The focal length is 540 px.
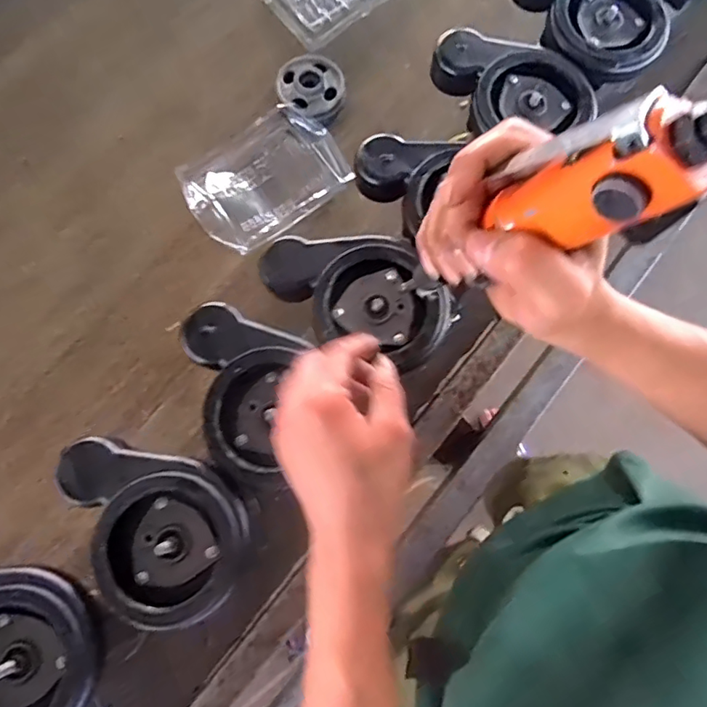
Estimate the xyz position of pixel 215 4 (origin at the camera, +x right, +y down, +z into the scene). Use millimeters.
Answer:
(-206, -521, 792)

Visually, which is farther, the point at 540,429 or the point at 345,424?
the point at 540,429

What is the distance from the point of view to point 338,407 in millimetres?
315

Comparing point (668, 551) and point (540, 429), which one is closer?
point (668, 551)

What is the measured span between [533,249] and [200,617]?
370 millimetres

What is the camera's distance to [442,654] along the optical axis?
0.459 meters

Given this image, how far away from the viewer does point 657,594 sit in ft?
1.030

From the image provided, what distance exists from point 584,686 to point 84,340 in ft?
2.013

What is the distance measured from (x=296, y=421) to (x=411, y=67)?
61.1cm

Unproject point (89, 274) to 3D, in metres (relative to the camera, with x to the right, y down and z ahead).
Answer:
(-0.328, -0.099, 0.672)

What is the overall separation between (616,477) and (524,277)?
358mm

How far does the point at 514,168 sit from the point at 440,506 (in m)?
0.445

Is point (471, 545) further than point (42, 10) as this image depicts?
No

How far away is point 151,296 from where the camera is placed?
67.5 cm

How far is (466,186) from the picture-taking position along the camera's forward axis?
23.9 cm

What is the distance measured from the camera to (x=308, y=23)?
2.394ft

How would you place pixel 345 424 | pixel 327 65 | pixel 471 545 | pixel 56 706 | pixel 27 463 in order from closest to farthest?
pixel 345 424 → pixel 56 706 → pixel 471 545 → pixel 27 463 → pixel 327 65

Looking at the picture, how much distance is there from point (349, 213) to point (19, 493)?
510mm

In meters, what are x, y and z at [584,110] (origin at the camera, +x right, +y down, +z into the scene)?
(0.218, -0.230, 0.500)

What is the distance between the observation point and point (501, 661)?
357 millimetres

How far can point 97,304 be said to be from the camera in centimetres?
67.0

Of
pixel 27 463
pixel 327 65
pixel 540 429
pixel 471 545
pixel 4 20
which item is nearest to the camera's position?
pixel 471 545

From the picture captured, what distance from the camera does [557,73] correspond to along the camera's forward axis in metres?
0.500
